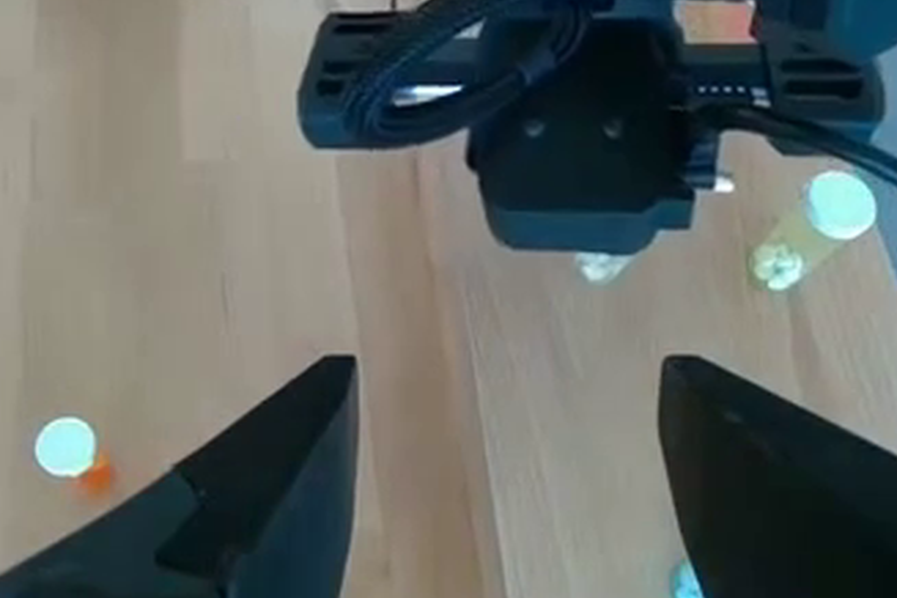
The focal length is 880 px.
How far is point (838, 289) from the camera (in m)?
0.382
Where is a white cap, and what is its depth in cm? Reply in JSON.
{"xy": [840, 198], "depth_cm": 33.5}
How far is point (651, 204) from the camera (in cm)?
21.4
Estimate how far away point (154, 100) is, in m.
0.573
